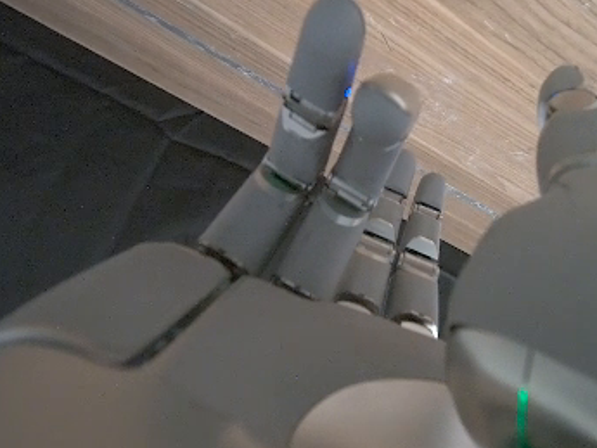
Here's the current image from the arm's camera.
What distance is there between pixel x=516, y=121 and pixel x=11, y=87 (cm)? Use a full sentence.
In the real scene, pixel x=516, y=121 and pixel x=11, y=87 are separated by 71.9 centimeters, point to point.
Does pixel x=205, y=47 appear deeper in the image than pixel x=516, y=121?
yes
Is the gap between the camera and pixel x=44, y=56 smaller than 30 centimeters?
no
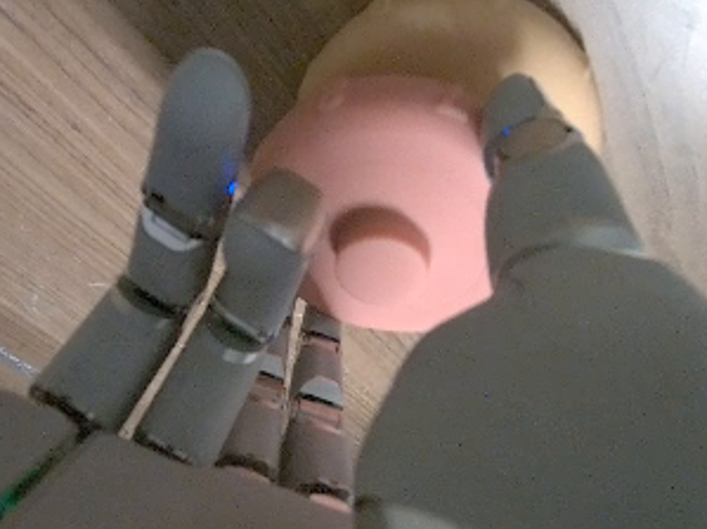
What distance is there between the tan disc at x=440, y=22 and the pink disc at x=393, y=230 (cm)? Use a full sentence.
In the real scene, the tan disc at x=440, y=22 and the pink disc at x=393, y=230 are separated by 5.1 centimeters, point to point.
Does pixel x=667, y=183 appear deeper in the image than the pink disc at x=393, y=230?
yes
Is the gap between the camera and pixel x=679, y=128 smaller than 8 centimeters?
no
